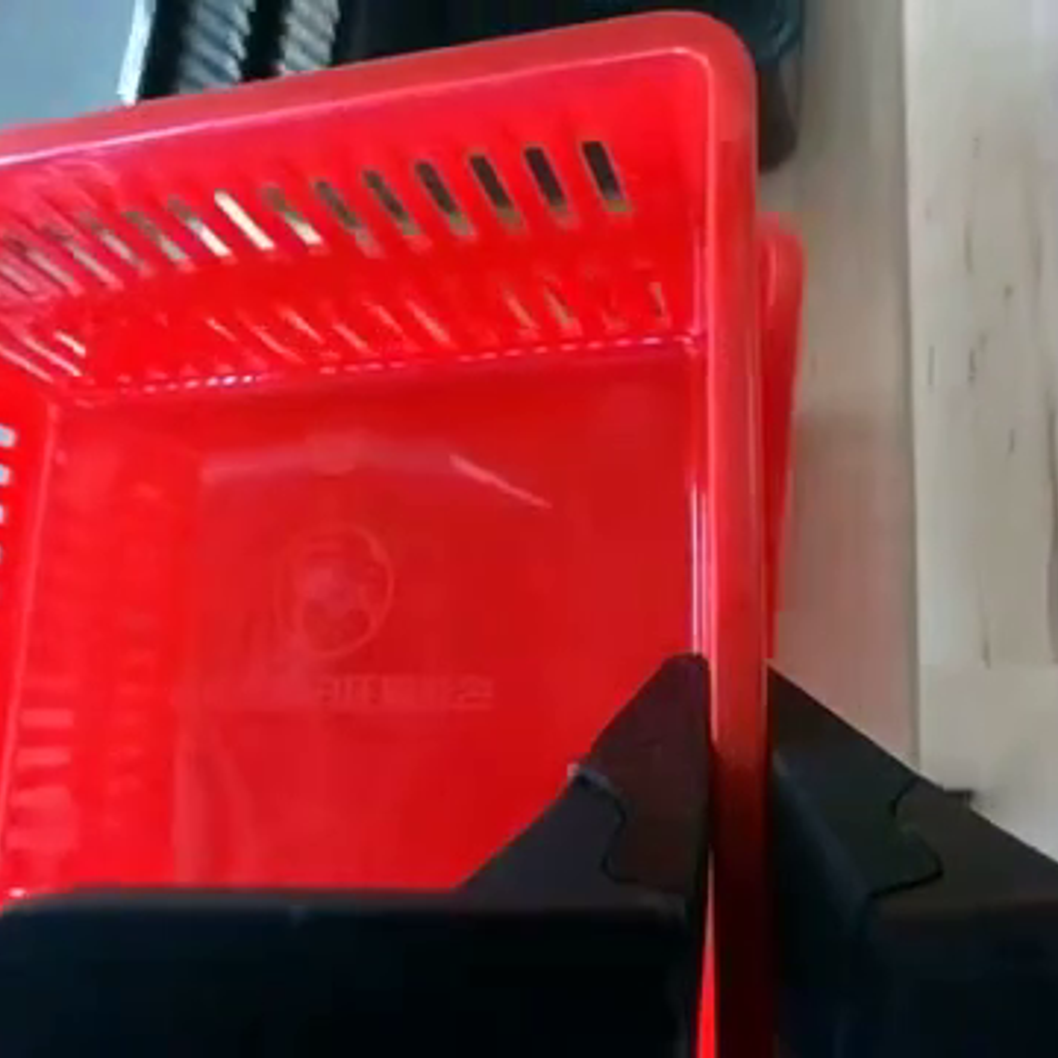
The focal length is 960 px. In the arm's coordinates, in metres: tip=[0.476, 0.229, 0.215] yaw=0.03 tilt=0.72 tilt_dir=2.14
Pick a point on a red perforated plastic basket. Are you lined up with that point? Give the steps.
Red perforated plastic basket: at (257, 530)
Spot straight below the gripper: (966, 754)
Error right in the picture ≈ -0.125 m
Error up in the picture ≈ 0.046 m
Picture right, in the arm's axes = (cos(yaw), sin(yaw)) = (cos(0.03), sin(0.03)) = (1.000, 0.030)
Picture up, in the arm's axes = (-sin(yaw), cos(yaw)) = (-0.030, 1.000)
Move = error right × picture right + error up × picture up = -0.125 × (1.000, 0.030) + 0.046 × (-0.030, 1.000) = (-0.126, 0.042) m
New position = tip + move = (0.476, 0.229) + (-0.126, 0.042) = (0.350, 0.271) m
Length of the move = √((-0.126)² + 0.042²) = 0.133 m
Lined up (within 0.02 m)? 0.133 ≥ 0.02, so no
